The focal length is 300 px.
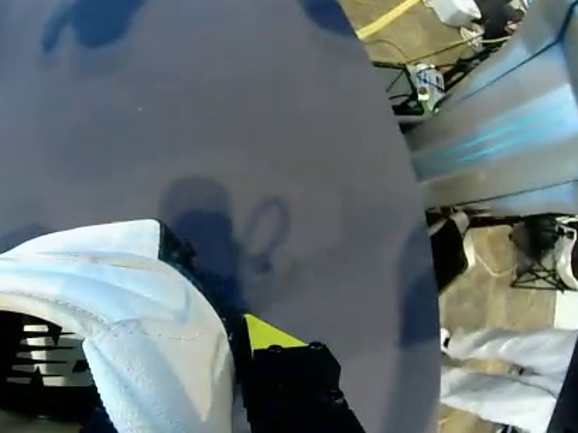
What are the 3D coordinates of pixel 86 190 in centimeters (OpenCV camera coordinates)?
(-20.1, -2.5, 25.0)

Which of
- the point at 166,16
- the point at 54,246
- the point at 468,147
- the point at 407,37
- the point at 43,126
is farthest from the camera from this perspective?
the point at 407,37

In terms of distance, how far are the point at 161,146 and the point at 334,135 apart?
19.2 cm

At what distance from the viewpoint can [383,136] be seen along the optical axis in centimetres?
35.8

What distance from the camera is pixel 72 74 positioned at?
0.817ft

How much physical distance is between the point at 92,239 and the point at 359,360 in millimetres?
324

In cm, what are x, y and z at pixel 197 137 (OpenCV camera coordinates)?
(-9.3, -8.1, 28.9)

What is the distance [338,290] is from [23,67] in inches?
18.68

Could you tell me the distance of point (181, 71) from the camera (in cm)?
28.9

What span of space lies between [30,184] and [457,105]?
0.788m

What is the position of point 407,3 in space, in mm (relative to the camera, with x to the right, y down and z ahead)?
(892, -1367, 1520)

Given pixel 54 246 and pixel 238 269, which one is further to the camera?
pixel 238 269

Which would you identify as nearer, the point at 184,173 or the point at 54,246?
the point at 54,246

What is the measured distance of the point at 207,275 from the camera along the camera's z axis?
0.281 metres

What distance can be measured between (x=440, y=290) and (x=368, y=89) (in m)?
0.749

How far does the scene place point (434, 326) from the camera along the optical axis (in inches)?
14.30

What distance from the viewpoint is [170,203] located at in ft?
0.904

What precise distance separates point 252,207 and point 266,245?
0.135 ft

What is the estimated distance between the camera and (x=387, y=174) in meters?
0.354

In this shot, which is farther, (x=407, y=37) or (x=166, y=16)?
(x=407, y=37)

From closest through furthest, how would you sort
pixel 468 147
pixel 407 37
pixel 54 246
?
pixel 54 246, pixel 468 147, pixel 407 37

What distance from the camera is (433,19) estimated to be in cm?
158.1

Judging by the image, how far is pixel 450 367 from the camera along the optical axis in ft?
4.088
